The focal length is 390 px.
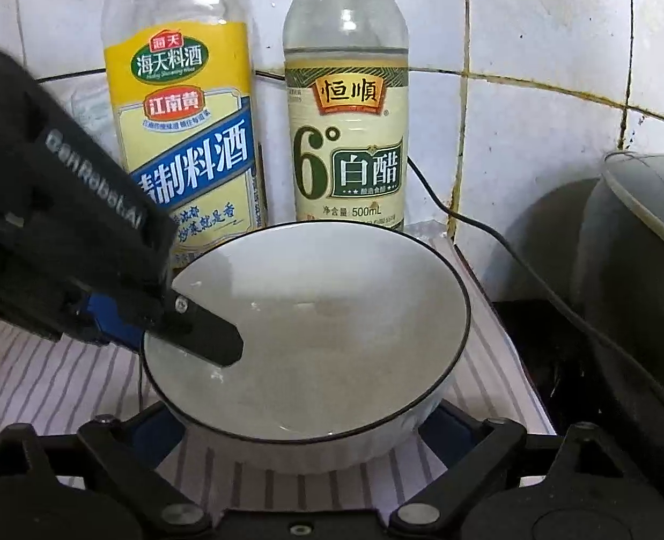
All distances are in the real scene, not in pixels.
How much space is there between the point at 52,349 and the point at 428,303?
215 millimetres

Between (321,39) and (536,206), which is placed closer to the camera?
(321,39)

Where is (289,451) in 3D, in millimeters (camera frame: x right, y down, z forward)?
(-9, 42, 85)

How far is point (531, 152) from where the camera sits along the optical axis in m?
0.264

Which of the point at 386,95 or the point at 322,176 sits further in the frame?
the point at 322,176

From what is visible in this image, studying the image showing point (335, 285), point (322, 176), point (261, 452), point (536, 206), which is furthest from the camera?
point (536, 206)

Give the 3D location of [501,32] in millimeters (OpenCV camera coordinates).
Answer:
(116, -162, 218)

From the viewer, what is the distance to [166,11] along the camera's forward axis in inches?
6.03

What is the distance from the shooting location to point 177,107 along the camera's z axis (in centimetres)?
16.9

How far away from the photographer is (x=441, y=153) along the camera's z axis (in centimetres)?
26.4

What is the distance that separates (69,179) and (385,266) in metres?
0.125

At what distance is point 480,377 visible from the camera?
182 mm

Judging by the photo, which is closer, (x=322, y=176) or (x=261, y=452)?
(x=261, y=452)

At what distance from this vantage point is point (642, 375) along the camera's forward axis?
12.2cm

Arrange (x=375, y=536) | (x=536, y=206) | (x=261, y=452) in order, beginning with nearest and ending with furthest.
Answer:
(x=375, y=536) < (x=261, y=452) < (x=536, y=206)

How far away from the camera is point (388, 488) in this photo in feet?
0.442

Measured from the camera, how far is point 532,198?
28.3cm

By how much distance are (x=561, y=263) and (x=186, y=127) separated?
1.021 feet

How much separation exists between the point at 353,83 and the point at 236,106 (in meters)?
0.055

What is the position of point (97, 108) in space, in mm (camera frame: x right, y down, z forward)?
(-149, -109, 213)

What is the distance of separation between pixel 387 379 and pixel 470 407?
5.0 centimetres

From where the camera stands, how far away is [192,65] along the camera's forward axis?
161mm

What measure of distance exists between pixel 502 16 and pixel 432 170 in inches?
4.93
